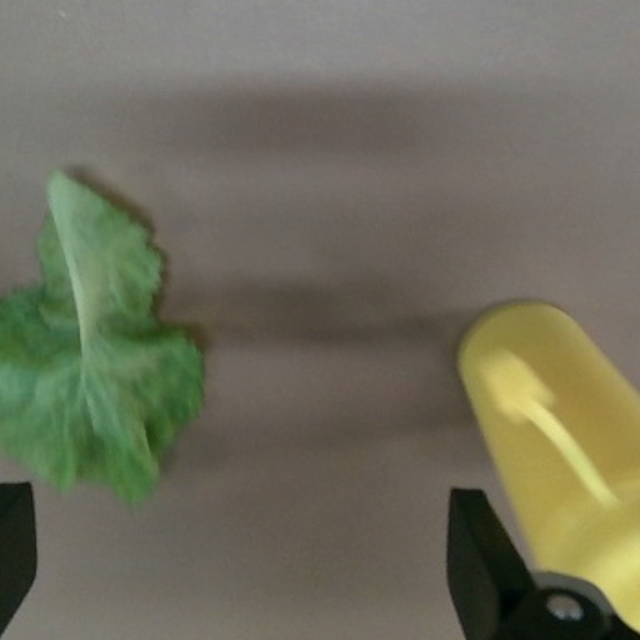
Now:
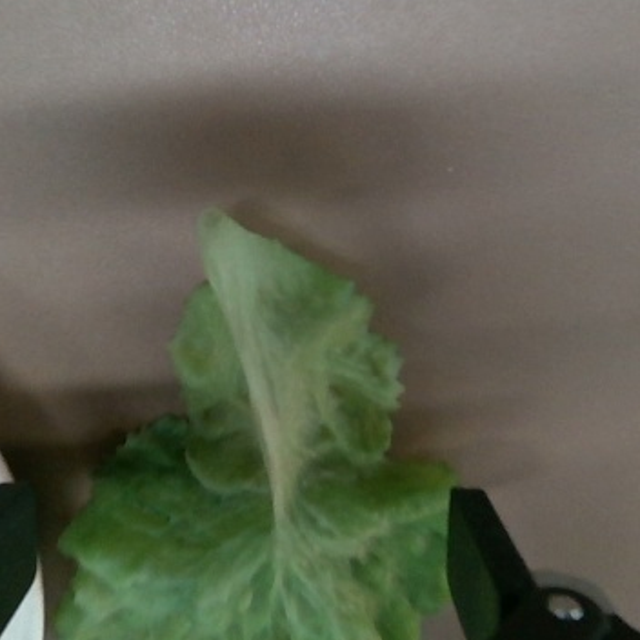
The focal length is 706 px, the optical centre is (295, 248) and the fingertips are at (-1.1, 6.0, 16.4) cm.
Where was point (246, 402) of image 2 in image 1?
[68, 274]
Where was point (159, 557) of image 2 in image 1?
[17, 357]
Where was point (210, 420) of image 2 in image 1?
[55, 285]
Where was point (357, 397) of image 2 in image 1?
[132, 280]
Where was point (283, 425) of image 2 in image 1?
[86, 289]
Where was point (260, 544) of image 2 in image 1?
[74, 357]
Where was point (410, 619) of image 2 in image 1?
[167, 424]
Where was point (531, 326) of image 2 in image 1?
[244, 256]
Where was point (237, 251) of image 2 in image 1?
[62, 190]
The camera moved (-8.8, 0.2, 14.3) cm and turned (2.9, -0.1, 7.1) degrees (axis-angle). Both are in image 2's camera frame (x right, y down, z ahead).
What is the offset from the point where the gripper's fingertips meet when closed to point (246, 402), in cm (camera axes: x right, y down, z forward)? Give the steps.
Match in image 1: (68, 274)
Lens distortion: small
Corrected for the turn = (68, 274) rotated by (-2.9, 0.1, -7.1) degrees = (76, 338)
Disparity in x = 76 - 246 = -170 px
Pixels from centre = 76 - 295 = -219 px
Depth = (focal length * move right - pixels from centre * move ahead) / disparity = (706 * (-8.8) - (-219) * 14.3) / (-170) = (-6212.8 - (-3131.7)) / (-170) = -3081.1 / (-170) = 18.1 cm
Right of the camera = (x - centre x) * depth / focal length = (246 - 295) * 18.1 / 706 = -1.3 cm
Down from the camera = (y - centre y) * depth / focal length = (402 - 248) * 18.1 / 706 = 3.9 cm
Offset = (right, down, depth) - fingertips = (-1.3, 3.9, 18.1) - (-1.1, 6.0, 16.4) = (-0.2, -2.1, 1.7) cm
Would the fingertips close on that exact spot? no
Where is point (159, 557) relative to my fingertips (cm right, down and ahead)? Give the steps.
Match in image 1: (17, 357)
Lens distortion: small
Corrected for the turn = (17, 357) rotated by (-2.9, 0.1, -7.1) degrees = (34, 428)
Disparity in y = 428 - 557 = -129 px
Pixels from centre = 428 - 248 = 180 px
Depth = (focal length * move down - pixels from centre * move ahead) / disparity = (706 * 0.2 - 180 * 14.3) / (-129) = (141.2 - 2574) / (-129) = -2432.8 / (-129) = 18.9 cm
Right of the camera = (x - centre x) * depth / focal length = (159 - 295) * 18.9 / 706 = -3.6 cm
Down from the camera = (y - centre y) * depth / focal length = (557 - 248) * 18.9 / 706 = 8.3 cm
Offset = (right, down, depth) - fingertips = (-3.6, 8.3, 18.9) - (-1.1, 6.0, 16.4) = (-2.5, 2.3, 2.5) cm
Would the fingertips close on that exact spot? no
